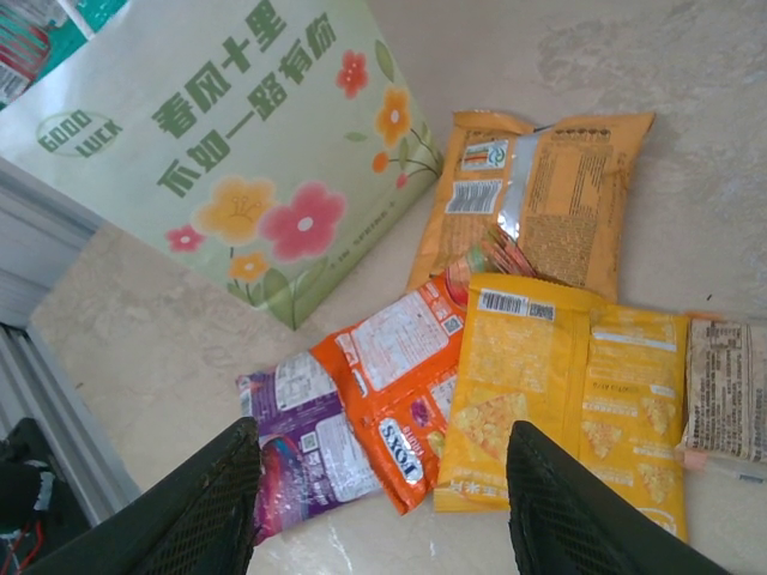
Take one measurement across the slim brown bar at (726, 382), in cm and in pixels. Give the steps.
Actual size ≈ 8.7 cm
Edge pixels: (720, 472), (732, 318)
Size in pixels = √((732 - 720)² + (472 - 318)²) = 154 px
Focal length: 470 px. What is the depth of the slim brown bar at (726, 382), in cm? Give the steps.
Distance from the camera = focal length × actual size / size in pixels = 470 × 8.7 / 154 = 26.6 cm
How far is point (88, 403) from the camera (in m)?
0.508
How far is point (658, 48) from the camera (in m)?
0.388
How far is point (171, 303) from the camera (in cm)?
51.7
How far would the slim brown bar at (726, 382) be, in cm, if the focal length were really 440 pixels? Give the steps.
Distance from the camera = focal length × actual size / size in pixels = 440 × 8.7 / 154 = 24.9 cm
